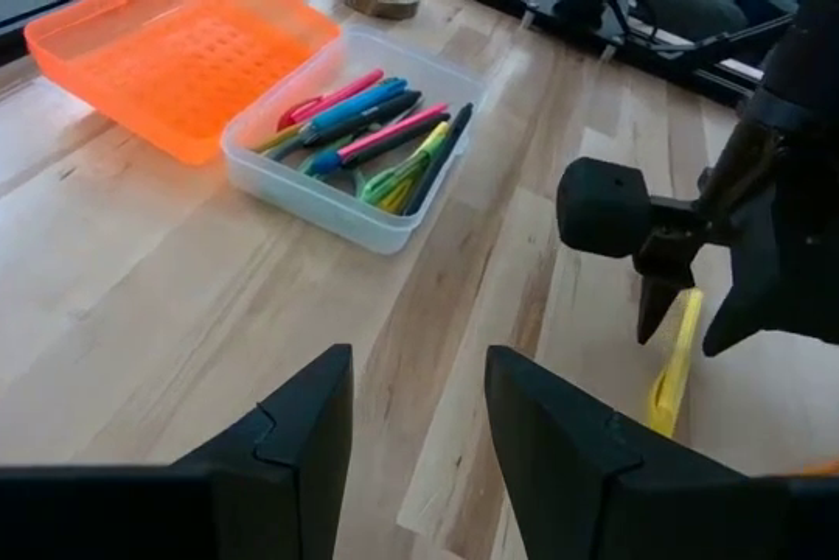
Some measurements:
The blue pen at (382, 92) lies ahead of the gripper tips, along the gripper axis, by 0.342 m.
Pointing the fingers straight at the blue pen at (382, 92) calls for a shift of 0.010 m left and 0.062 m up.
